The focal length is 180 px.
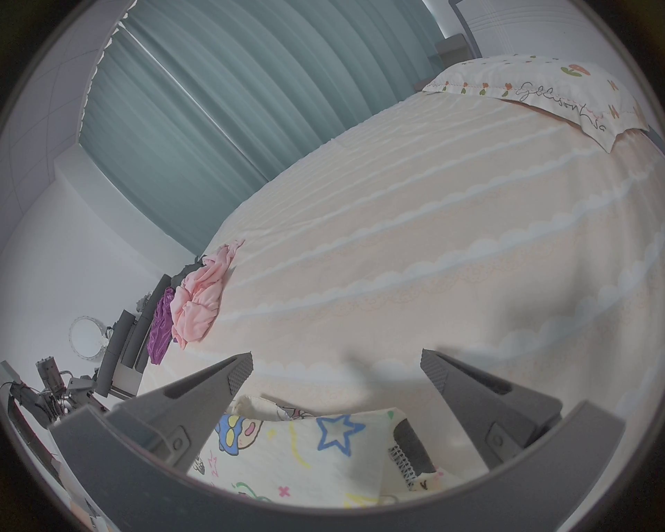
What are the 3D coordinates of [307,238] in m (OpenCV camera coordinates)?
(-0.040, -0.046, 0.286)

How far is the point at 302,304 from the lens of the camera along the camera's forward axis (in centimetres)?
19.9

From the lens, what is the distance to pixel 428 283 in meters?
0.13

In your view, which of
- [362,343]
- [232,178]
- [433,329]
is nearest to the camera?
[433,329]

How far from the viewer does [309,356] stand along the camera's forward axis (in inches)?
5.98

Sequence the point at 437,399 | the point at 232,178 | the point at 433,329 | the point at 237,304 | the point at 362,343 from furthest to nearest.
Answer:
the point at 232,178 > the point at 237,304 > the point at 362,343 > the point at 433,329 > the point at 437,399

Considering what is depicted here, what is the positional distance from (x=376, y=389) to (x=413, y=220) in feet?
0.53

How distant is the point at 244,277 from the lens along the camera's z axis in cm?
35.0

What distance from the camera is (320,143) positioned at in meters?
1.14

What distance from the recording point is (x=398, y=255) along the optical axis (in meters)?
0.17

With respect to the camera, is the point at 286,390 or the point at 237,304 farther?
the point at 237,304

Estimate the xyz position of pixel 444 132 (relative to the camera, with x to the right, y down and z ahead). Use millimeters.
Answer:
(213, -255, 256)

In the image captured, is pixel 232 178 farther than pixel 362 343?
Yes

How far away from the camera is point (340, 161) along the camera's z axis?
45.9cm

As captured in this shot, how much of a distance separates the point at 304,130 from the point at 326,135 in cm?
16.3

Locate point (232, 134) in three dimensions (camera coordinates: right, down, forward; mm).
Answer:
(-749, -993, 1054)

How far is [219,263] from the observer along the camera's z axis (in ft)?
1.30

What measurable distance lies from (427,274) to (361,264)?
6.8cm

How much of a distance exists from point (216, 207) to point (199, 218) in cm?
32.1

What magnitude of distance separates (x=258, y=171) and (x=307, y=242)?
4.512 feet

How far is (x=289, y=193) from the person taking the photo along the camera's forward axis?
561 millimetres

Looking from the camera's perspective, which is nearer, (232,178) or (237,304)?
(237,304)

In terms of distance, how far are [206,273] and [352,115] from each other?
1.26m
